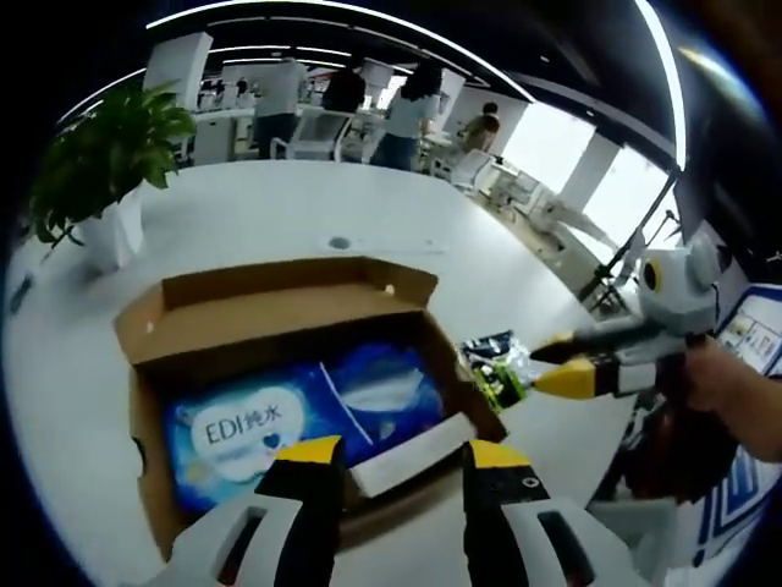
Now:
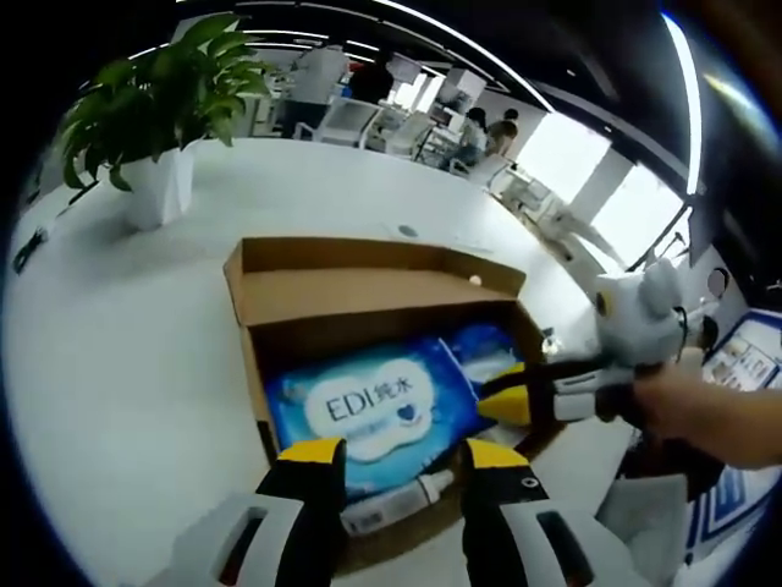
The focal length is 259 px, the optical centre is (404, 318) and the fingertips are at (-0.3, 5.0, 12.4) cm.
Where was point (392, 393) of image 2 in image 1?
[261, 421]
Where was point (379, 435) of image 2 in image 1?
[243, 461]
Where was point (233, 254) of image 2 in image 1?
[137, 300]
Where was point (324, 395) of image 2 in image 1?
[205, 420]
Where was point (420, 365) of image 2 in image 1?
[296, 391]
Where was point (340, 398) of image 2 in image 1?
[216, 423]
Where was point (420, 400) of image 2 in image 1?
[287, 429]
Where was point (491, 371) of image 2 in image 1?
[374, 396]
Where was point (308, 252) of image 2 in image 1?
[217, 283]
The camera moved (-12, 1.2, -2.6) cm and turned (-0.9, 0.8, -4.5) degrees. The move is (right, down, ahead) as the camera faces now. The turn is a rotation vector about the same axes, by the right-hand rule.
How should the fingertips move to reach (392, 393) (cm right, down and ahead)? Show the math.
Match in image 1: (261, 421)
Lens distortion: too large to triangulate
Estimated depth ≈ 20.7 cm
Right of the camera ≈ -1.0 cm
Down from the camera ≈ 6.2 cm
Offset = (right, down, depth) − fingertips = (-1.0, 6.2, 20.7) − (-0.3, 5.0, 12.4) = (-0.7, 1.2, 8.3) cm
Between the fingers? no
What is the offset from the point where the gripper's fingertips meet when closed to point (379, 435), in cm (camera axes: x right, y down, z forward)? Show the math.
Match in image 1: (243, 461)
Lens distortion: too large to triangulate
Estimated depth ≈ 18.2 cm
Right of the camera ≈ -1.9 cm
Down from the camera ≈ 8.9 cm
Offset = (right, down, depth) − fingertips = (-1.9, 8.9, 18.2) − (-0.3, 5.0, 12.4) = (-1.6, 3.9, 5.8) cm
Between the fingers? no
